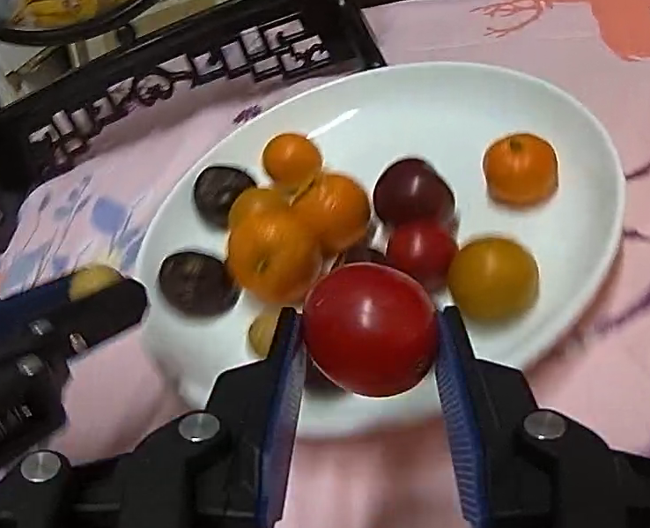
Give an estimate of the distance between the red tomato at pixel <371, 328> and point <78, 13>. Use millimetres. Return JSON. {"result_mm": 407}
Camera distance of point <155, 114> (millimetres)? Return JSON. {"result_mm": 510}
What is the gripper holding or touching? The gripper is holding a shiny red tomato between its jaws.
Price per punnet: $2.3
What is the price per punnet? The price is $2.3 per punnet.
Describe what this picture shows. A black gripper holds a red tomato above a white plate of small oranges, tomatoes and dark round items, with another gripper at the left holding something yellowish.
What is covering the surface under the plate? A pink patterned cloth
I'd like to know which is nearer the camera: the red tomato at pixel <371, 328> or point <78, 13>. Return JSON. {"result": "red tomato at pixel <371, 328>"}
